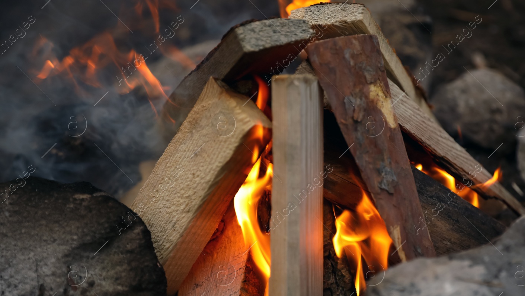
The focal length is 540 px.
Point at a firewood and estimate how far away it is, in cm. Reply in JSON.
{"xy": [297, 213], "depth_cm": 50.5}
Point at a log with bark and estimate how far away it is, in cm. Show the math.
Position in the image: (372, 133)
Edges: (336, 38), (416, 256)
Size in pixels = sqrt((416 - 336)**2 + (256 - 38)**2) = 232 px
True size ~ 22.8 cm
Depth = focal length * true size / size in pixels = 540 * 22.8 / 232 = 53.1 cm
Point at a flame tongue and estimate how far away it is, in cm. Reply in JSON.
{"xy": [251, 203], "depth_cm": 59.8}
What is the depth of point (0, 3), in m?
0.757
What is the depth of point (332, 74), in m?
0.524
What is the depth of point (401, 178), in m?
0.546
